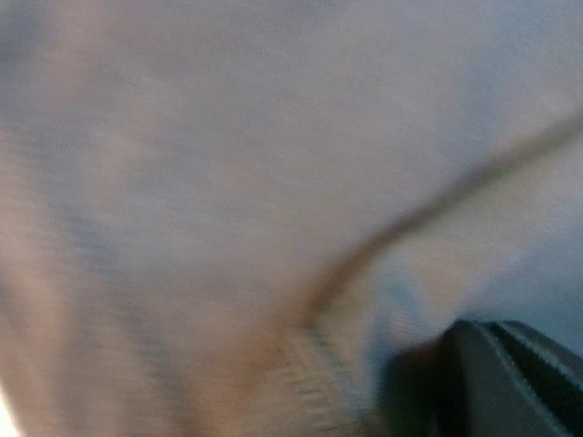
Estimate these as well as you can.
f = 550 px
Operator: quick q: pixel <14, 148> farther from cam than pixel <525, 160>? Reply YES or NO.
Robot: NO.
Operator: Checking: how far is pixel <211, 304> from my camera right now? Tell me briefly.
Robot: The depth is 10.9 centimetres.
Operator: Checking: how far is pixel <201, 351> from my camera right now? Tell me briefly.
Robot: I'd say 10.9 centimetres.
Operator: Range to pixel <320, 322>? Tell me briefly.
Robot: That's 11.3 centimetres.
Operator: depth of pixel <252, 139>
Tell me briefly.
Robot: 10.9 centimetres from the camera.
